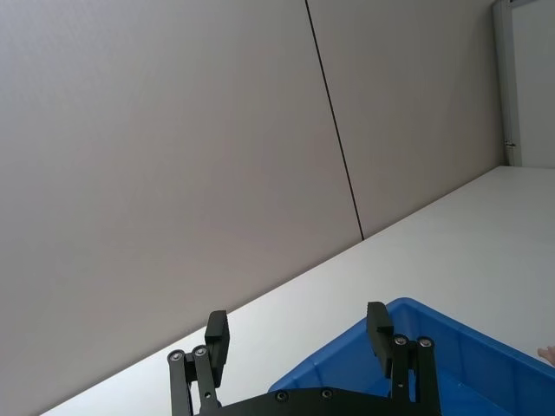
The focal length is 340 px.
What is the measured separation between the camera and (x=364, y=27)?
1.909 ft

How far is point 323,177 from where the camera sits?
1.934 feet

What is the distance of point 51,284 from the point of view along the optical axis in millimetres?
415

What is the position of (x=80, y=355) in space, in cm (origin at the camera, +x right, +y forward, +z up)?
(-26.0, 44.3, -20.0)

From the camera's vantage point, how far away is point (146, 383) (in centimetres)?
42.9

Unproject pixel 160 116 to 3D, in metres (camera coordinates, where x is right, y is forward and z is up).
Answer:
(-0.158, 0.457, 0.116)

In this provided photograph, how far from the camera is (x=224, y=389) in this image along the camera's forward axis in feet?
1.281

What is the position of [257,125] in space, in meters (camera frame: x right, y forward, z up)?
(-0.032, 0.523, 0.118)

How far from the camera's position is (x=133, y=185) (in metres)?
0.447

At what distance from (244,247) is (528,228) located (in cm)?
44.9

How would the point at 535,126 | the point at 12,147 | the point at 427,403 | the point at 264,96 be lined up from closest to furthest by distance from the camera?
1. the point at 427,403
2. the point at 12,147
3. the point at 264,96
4. the point at 535,126

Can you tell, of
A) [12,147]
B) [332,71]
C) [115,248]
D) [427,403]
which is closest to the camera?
[427,403]

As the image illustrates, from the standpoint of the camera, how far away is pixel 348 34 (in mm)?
572

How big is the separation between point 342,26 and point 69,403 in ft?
2.220

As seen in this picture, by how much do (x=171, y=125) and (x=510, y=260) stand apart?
506 mm

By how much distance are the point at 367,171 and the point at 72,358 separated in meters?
0.539

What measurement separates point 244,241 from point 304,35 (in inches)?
13.38

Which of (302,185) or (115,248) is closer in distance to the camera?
(115,248)

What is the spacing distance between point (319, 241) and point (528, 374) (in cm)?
37.8

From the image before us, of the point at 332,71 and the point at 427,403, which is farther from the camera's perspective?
the point at 332,71

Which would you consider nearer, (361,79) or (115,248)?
(115,248)

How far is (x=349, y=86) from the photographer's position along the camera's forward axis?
58.7 centimetres

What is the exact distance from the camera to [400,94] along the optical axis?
0.637 m
